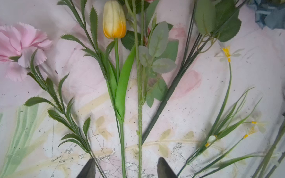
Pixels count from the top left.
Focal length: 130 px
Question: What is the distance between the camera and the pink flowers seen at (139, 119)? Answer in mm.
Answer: 201 mm.

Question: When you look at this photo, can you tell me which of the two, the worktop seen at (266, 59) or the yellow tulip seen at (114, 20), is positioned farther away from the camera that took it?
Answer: The worktop.

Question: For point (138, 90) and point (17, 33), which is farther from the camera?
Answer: Point (138, 90).

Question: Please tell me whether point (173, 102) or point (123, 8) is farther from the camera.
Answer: Point (173, 102).

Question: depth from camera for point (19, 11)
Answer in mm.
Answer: 158 mm.

